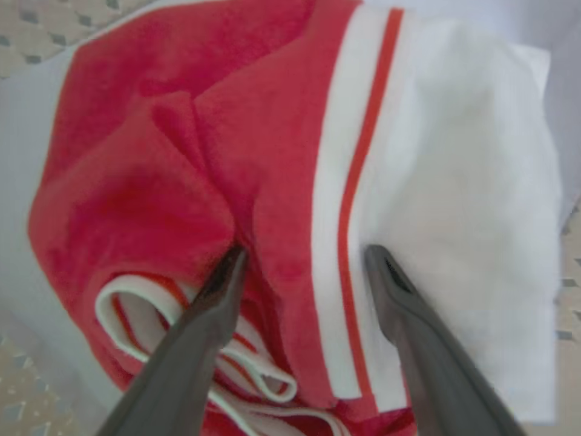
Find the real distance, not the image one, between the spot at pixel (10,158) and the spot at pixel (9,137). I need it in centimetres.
About 0.8 cm.

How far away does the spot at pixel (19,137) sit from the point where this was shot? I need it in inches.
About 4.7 in.

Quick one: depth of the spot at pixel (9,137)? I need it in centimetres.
About 11.8 cm.

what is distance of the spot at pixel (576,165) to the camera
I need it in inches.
About 9.5 in.

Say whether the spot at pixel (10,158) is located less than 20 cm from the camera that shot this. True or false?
True.

